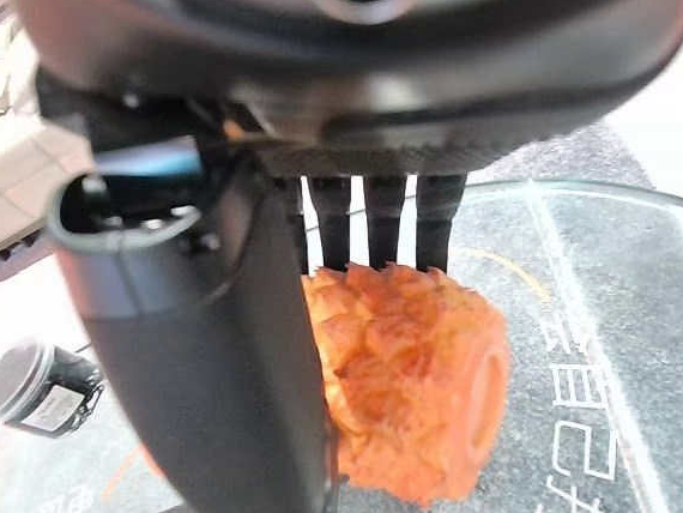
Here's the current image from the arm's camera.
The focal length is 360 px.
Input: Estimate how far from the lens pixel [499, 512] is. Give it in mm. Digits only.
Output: 134
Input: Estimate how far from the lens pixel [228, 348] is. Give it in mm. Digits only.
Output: 53
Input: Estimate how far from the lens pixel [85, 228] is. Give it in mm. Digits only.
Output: 51
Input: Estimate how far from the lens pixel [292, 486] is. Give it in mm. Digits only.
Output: 69
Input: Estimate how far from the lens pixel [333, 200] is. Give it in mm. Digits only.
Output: 124
